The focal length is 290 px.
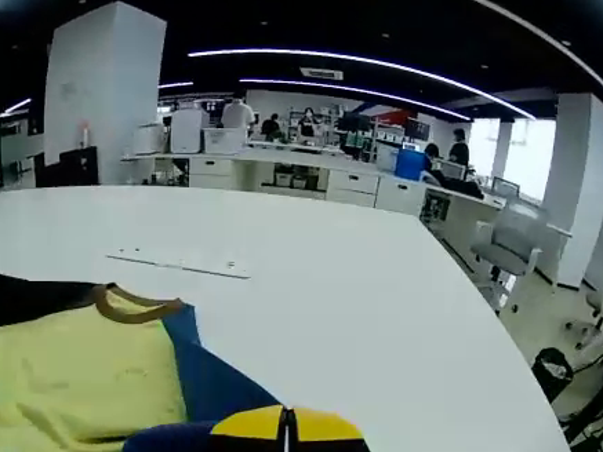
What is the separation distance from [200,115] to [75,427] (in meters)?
2.494

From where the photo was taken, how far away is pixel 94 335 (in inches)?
10.35

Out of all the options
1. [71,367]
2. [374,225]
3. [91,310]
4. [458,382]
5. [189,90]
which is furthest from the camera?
[189,90]

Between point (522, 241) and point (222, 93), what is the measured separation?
5.887 m

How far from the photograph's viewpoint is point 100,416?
0.534 ft

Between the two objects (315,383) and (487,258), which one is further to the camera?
(487,258)

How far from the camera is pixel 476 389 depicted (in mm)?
255

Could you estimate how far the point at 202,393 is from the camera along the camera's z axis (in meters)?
0.213

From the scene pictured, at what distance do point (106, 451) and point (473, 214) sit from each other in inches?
130.54

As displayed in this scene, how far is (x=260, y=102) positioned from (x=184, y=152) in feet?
13.597

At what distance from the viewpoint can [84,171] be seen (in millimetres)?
2104

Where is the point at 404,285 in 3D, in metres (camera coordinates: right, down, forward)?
(0.180, 0.099, 0.474)

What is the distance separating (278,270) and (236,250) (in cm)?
10.7

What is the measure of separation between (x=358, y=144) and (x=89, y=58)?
14.963 ft

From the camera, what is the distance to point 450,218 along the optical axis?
3277 millimetres

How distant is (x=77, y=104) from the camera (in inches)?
81.76

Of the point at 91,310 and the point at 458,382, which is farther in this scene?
the point at 91,310

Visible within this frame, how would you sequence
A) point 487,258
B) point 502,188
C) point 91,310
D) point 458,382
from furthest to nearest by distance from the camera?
point 502,188 → point 487,258 → point 91,310 → point 458,382

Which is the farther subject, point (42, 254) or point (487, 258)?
point (487, 258)

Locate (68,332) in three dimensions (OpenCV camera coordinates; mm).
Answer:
(-286, 119, 254)

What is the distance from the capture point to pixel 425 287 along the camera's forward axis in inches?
18.84

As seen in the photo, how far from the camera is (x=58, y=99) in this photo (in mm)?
2043

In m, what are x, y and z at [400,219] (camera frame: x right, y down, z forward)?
(0.315, -0.026, 0.890)
